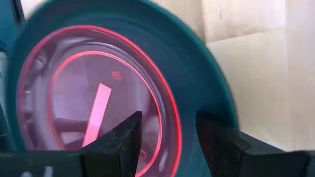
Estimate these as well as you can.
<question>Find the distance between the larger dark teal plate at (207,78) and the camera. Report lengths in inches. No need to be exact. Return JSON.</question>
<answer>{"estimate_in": 4}</answer>
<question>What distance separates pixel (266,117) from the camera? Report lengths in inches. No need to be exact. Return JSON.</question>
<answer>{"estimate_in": 4}</answer>
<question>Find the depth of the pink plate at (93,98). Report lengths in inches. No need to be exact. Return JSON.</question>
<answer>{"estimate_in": 5}</answer>
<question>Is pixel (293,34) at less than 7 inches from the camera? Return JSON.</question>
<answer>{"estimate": true}</answer>
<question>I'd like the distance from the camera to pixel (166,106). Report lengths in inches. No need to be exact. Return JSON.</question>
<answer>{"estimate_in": 5}</answer>
